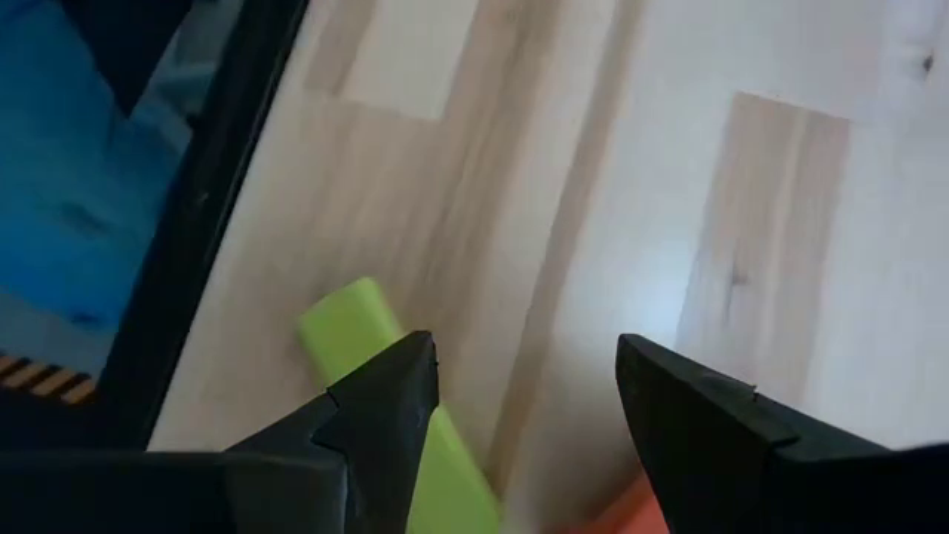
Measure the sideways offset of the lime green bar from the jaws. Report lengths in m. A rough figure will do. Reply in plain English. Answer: Close to 0.05 m to the left.
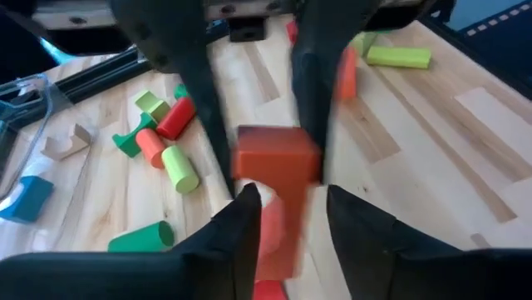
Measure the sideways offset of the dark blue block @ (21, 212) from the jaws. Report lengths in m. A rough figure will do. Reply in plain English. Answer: Close to 0.35 m to the left.
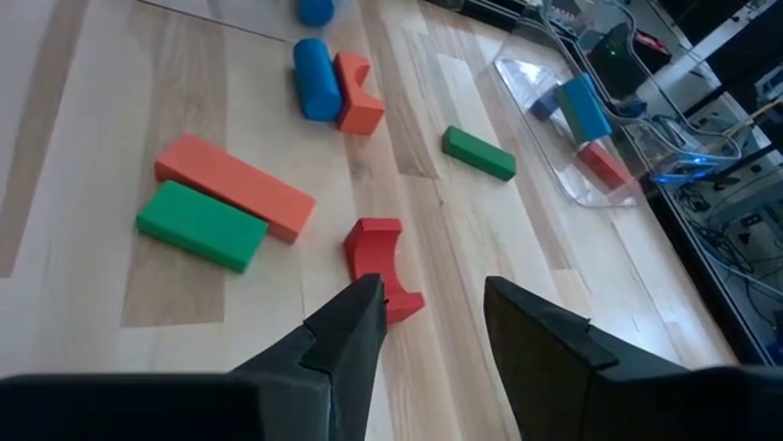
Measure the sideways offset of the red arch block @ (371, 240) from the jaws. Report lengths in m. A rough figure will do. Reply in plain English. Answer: Close to 0.03 m to the left.
